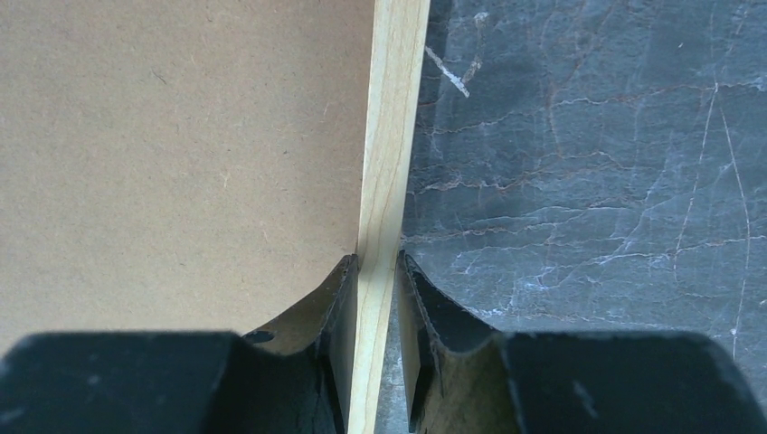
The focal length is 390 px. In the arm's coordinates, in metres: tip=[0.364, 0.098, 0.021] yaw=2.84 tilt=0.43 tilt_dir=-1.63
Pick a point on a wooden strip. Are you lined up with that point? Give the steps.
Wooden strip: pixel (379, 199)
Where the gripper would land: (377, 260)
Offset right in the picture ≈ 0.001 m
Offset up in the picture ≈ 0.025 m
Picture right, in the arm's axes = (cos(yaw), sin(yaw)) = (cos(2.84), sin(2.84)) = (-0.955, 0.297)
Picture up, in the arm's axes = (-sin(yaw), cos(yaw)) = (-0.297, -0.955)
Move = offset right × picture right + offset up × picture up = 0.001 × (-0.955, 0.297) + 0.025 × (-0.297, -0.955) = (-0.008, -0.024) m
Target = tip + move = (0.364, 0.098) + (-0.008, -0.024) = (0.356, 0.074) m
Length of the move = √((-0.008)² + (-0.024)²) = 0.025 m
Lined up (within 0.02 m)? 0.025 ≥ 0.02, so no
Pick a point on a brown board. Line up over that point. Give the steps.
Brown board: pixel (182, 108)
Where the gripper would land: (377, 260)
Offset right in the picture ≈ -0.071 m
Offset up in the picture ≈ 0.056 m
Picture right, in the arm's axes = (cos(yaw), sin(yaw)) = (cos(2.84), sin(2.84)) = (-0.955, 0.297)
Picture up, in the arm's axes = (-sin(yaw), cos(yaw)) = (-0.297, -0.955)
Move = offset right × picture right + offset up × picture up = -0.071 × (-0.955, 0.297) + 0.056 × (-0.297, -0.955) = (0.051, -0.075) m
Target = tip + move = (0.364, 0.098) + (0.051, -0.075) = (0.415, 0.023) m
Length of the move = √(0.051² + (-0.075)²) = 0.091 m
Lined up before the move (within 0.02 m)? 0.091 ≥ 0.02, so no
